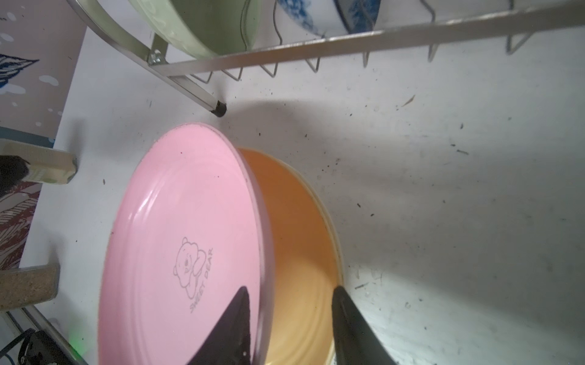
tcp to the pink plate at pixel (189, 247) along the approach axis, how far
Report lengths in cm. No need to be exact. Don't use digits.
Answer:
six centimetres
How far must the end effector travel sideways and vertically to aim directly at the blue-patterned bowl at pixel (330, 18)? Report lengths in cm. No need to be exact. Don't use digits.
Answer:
right two centimetres and up eleven centimetres
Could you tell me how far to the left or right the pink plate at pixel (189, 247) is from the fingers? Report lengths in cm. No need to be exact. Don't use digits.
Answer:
left eight centimetres
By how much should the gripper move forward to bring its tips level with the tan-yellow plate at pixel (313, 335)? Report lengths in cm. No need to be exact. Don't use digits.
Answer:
two centimetres
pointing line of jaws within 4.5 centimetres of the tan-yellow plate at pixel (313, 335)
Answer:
no
